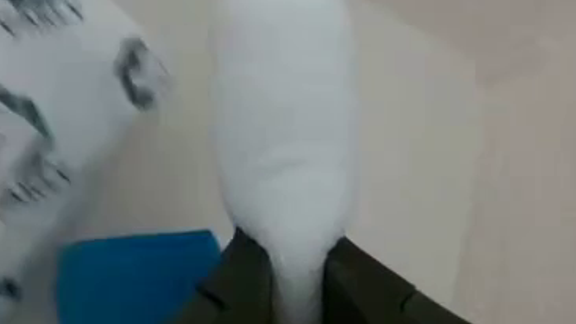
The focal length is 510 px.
What distance is the spot at (433, 312) from the camera at? Use inches.
2.7 in

is the spot at (293, 187) further away than 1.5 in from cam
(yes/no)
yes

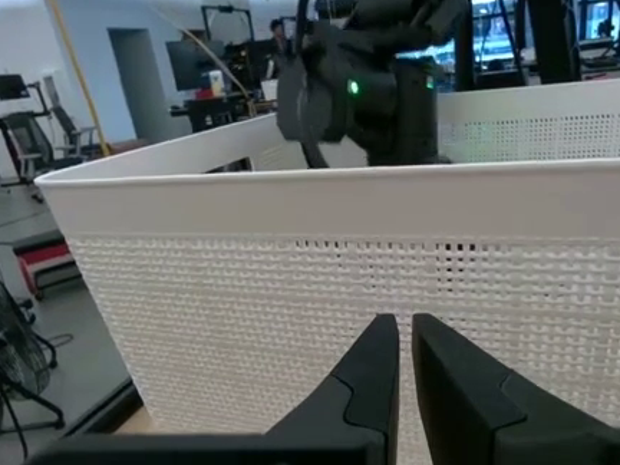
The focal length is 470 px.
What distance is the spot at (327, 327) from the camera at? Use inches.
6.9 in

is the spot at (372, 449) further away than 4 in from cam
(yes/no)
no

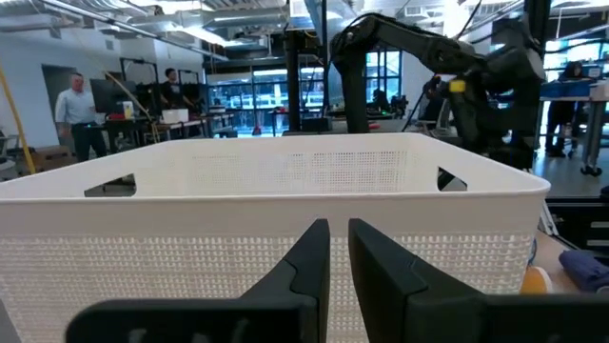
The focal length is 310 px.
What distance is the spot at (162, 151) from the camera at? Use inches.
15.3 in

is the spot at (456, 268) further away than 3 in from cam
(yes/no)
yes

